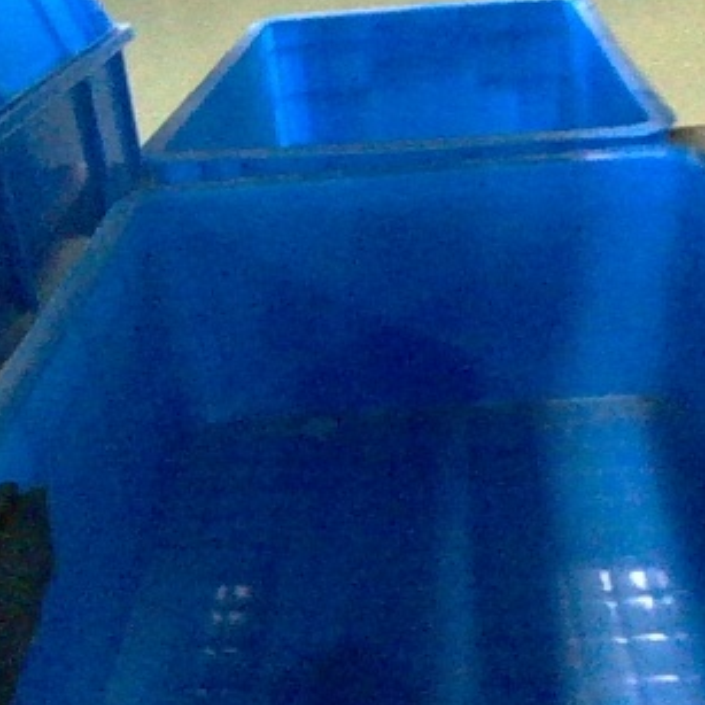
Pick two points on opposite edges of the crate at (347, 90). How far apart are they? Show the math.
Actual span ≈ 32.2 cm
Edge pixels: (183, 104), (634, 67)
Span in pixels = sqrt((634 - 183)^2 + (104 - 67)^2) = 453 px
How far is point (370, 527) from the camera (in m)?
0.49
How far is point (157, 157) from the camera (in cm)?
56.3
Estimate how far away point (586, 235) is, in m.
0.52
